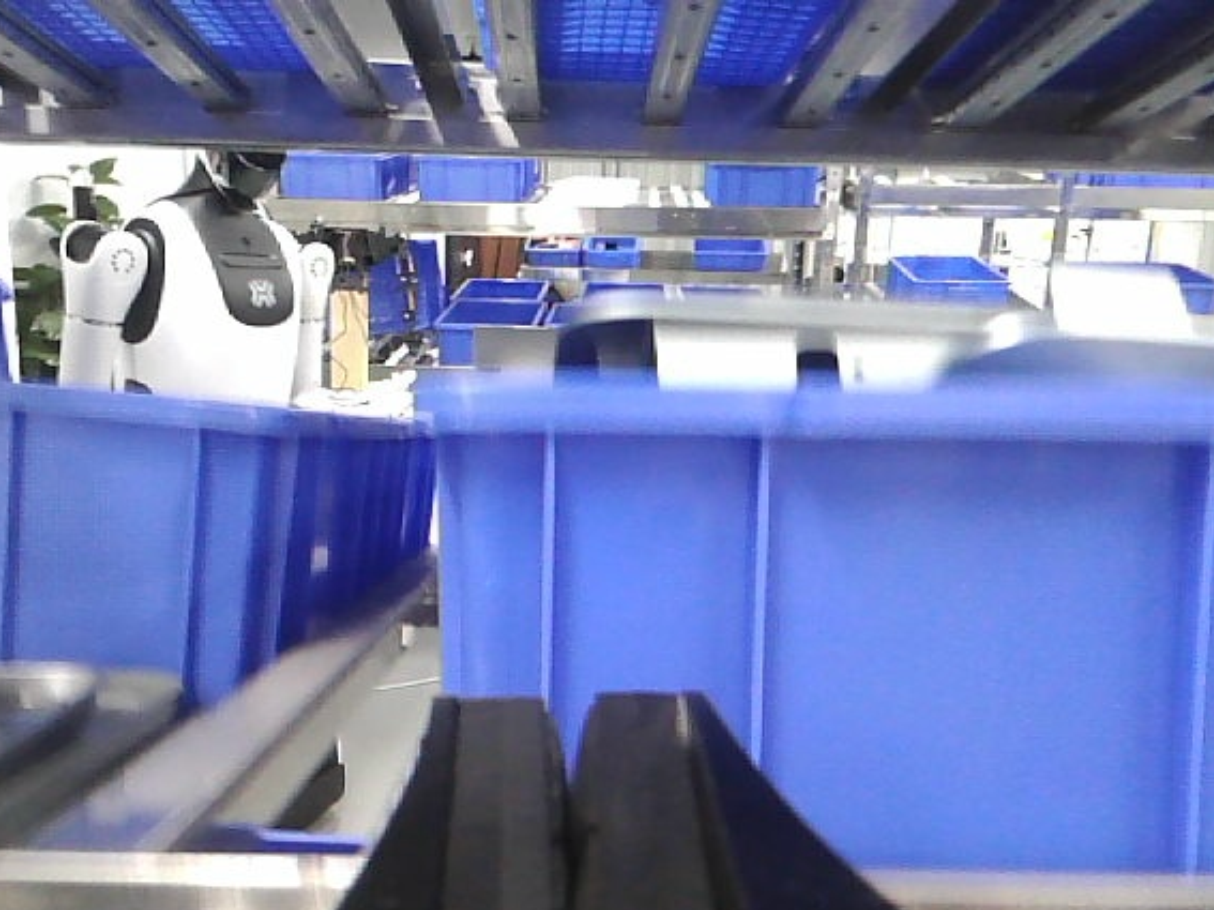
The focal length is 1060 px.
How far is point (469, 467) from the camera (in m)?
0.324
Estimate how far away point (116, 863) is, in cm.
31.5
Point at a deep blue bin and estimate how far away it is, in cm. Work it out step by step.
Pixel: (105, 529)
Edges: (127, 664), (155, 396)
Size in the image = sqrt((155 - 127)**2 + (664 - 396)**2) = 269 px
Actual size ~ 14.6 cm
Distance = focal length * actual size / size in the image = 1060 * 14.6 / 269 = 57.5 cm
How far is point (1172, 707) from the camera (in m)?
0.326
